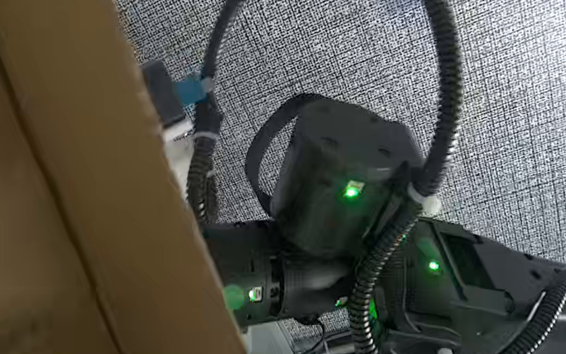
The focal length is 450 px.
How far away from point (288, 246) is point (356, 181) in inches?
2.28

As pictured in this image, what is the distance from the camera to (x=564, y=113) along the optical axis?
24.66 inches

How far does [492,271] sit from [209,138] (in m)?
0.170

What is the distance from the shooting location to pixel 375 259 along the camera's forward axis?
0.756ft

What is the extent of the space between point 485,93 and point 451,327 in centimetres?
42.2

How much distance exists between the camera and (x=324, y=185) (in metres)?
0.208

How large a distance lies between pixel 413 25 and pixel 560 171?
0.292 metres

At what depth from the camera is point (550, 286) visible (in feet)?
0.929

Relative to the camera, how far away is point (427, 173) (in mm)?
213

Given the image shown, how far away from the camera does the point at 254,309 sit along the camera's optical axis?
24.3 cm

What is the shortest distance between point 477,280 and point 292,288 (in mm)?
103

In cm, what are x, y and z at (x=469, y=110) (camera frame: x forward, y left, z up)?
(61.5, -23.1, 8.2)

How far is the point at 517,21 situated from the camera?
561 mm

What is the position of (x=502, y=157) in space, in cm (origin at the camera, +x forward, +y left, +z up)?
(65.5, -28.5, 2.8)

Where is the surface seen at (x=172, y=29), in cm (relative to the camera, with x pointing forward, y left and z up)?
(52.9, 13.6, 16.9)

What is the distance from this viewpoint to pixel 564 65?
592 mm

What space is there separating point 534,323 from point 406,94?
373mm

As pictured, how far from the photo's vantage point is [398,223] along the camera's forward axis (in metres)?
0.224
